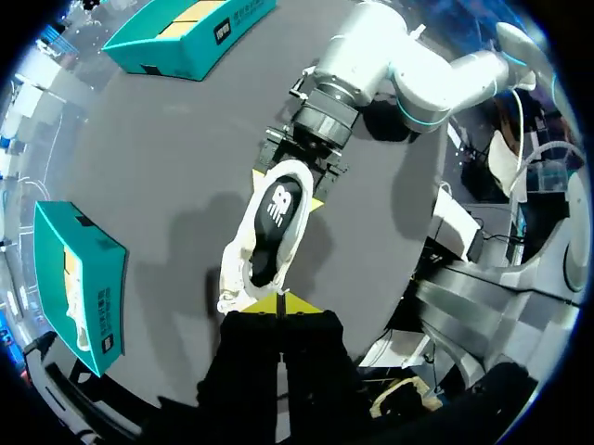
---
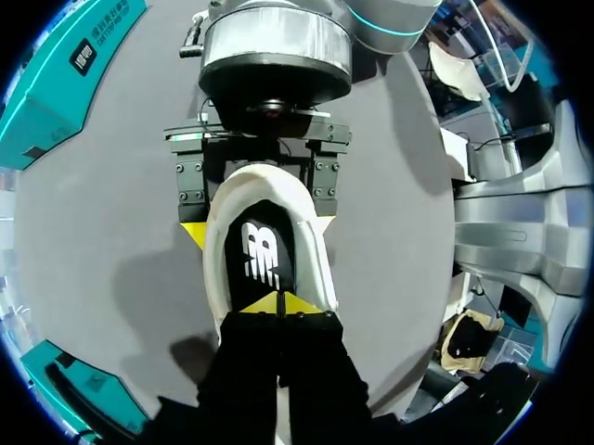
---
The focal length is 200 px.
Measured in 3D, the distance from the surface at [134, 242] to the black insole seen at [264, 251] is 15 centimeters.
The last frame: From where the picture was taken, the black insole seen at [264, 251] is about 16 centimeters away.
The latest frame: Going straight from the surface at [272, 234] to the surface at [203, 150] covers 9 centimeters.
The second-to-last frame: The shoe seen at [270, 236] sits 32 centimeters from the camera.
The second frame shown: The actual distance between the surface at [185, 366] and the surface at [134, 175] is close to 25 centimeters.
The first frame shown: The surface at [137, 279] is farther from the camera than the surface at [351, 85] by 12 centimeters.
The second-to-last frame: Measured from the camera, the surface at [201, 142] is 33 centimeters away.
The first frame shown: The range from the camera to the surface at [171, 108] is 31 centimeters.
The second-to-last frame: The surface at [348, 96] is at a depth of 22 centimeters.
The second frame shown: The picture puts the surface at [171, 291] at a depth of 18 centimeters.
